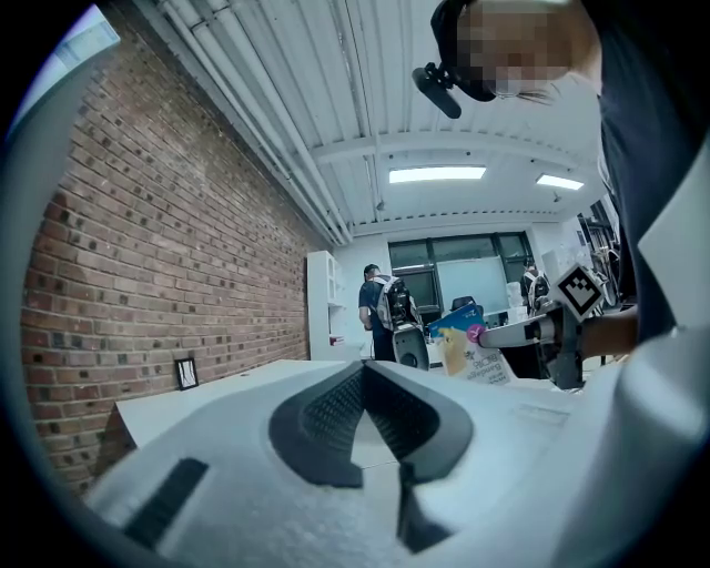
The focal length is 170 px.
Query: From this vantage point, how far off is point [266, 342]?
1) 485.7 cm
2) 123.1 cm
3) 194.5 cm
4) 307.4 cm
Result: 2
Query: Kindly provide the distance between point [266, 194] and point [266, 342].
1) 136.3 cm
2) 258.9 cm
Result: 1
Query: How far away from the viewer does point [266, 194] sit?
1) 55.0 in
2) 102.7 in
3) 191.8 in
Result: 1
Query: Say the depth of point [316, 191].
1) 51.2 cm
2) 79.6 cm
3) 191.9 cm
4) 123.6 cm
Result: 3
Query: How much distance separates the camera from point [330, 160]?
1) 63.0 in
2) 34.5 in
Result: 1
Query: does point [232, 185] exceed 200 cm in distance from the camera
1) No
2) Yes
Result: 1
